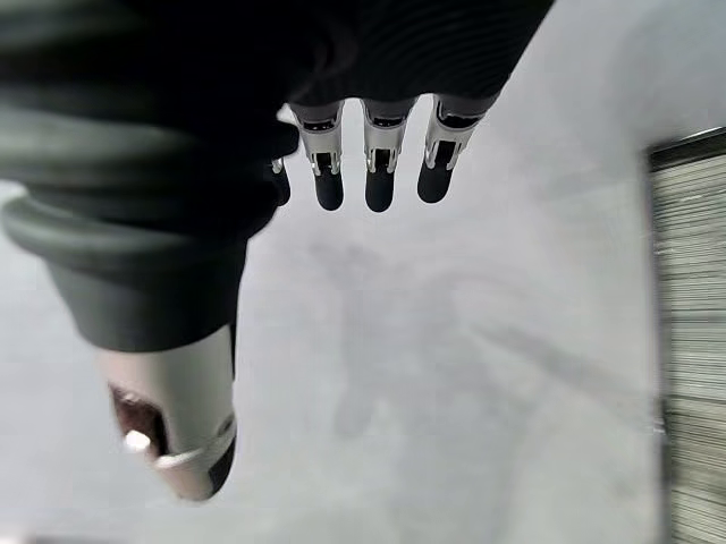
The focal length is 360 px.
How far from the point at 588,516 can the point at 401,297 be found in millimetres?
308

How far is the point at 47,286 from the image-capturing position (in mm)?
158

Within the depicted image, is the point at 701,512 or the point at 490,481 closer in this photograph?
the point at 490,481

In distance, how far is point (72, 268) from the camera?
0.178 feet

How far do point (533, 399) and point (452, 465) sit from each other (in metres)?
0.11

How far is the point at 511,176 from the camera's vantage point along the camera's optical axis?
326 mm

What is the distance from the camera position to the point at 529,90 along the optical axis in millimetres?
348

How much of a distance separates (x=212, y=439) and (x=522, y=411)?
0.30 m

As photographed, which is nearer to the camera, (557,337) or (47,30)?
(47,30)

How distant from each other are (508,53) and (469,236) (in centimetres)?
22.7

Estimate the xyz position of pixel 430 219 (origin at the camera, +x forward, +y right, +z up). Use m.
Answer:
(0.275, 0.067, 0.054)

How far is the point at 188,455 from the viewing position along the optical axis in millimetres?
79

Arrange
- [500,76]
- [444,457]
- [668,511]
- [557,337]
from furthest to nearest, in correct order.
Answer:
[668,511], [557,337], [444,457], [500,76]

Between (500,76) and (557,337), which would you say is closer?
(500,76)

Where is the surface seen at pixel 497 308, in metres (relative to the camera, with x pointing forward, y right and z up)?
(0.305, 0.132, -0.017)

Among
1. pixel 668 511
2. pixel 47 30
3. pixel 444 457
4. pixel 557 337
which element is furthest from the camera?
pixel 668 511

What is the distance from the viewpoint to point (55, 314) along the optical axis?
0.16m

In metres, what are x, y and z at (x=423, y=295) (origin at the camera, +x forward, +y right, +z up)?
(0.266, 0.060, -0.004)

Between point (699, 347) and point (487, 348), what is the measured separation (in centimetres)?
35.9

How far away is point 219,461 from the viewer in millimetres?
88

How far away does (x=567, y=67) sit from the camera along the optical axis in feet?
1.26

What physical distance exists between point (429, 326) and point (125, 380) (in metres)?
0.23

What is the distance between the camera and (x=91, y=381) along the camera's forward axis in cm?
16.3
